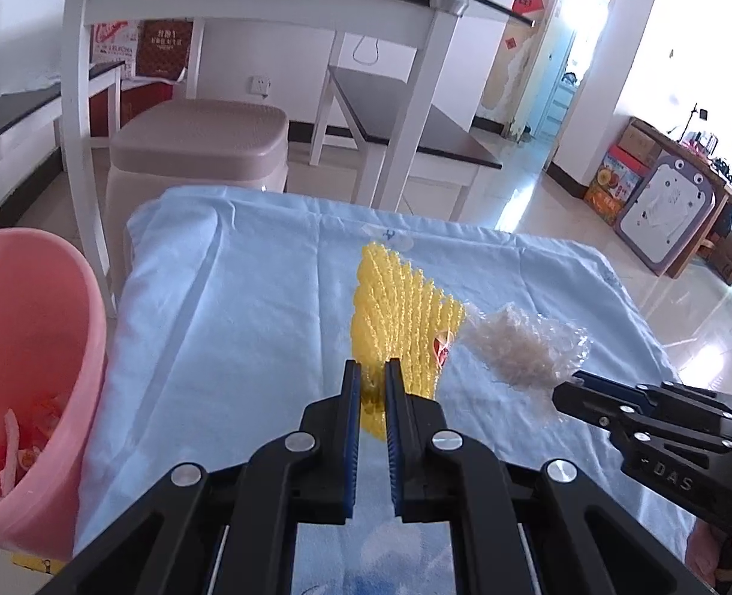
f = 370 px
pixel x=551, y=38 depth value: 2.3 m
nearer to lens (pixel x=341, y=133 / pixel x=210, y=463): pixel x=210, y=463
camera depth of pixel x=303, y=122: 1.7 m
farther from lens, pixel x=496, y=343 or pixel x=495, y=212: pixel x=495, y=212
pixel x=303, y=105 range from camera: 1.6 m
